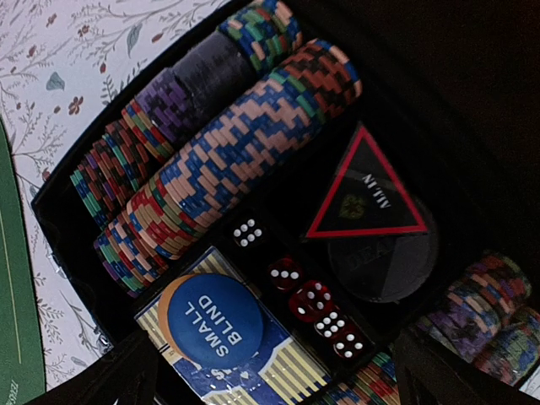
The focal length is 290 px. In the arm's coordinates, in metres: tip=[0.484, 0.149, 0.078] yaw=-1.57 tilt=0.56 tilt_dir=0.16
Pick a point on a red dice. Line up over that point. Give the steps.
Red dice: at (310, 303)
Where the gripper would land: (282, 319)
Gap right in the picture ≈ 0.014 m
Gap up in the picture ≈ 0.006 m
Picture right, in the arm's axes = (cos(yaw), sin(yaw)) = (cos(-1.57), sin(-1.57)) = (0.001, -1.000)
Picture up, in the arm's axes = (-sin(yaw), cos(yaw)) = (1.000, 0.001)
Move = gap right × picture right + gap up × picture up = 0.014 × (0.001, -1.000) + 0.006 × (1.000, 0.001) = (0.006, -0.014) m
Goal = tip + move = (0.484, 0.149) + (0.006, -0.014) = (0.490, 0.135) m
Distance to move = √(0.006² + (-0.014)²) = 0.015 m
Lined up to begin with (within 0.02 m)? 0.015 < 0.02, so yes
